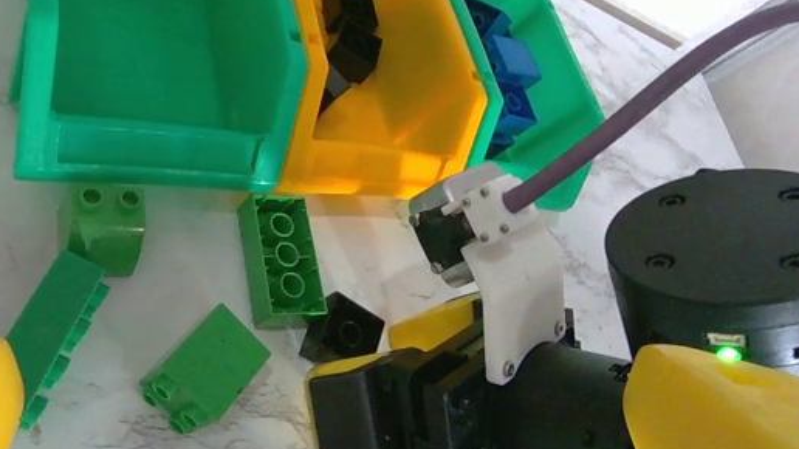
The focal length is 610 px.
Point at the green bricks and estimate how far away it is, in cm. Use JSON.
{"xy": [206, 369], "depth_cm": 24.4}
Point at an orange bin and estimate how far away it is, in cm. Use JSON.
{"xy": [350, 164], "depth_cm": 32.4}
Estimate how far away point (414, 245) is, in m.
0.38
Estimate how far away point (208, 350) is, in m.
0.25
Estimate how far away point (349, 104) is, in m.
0.40
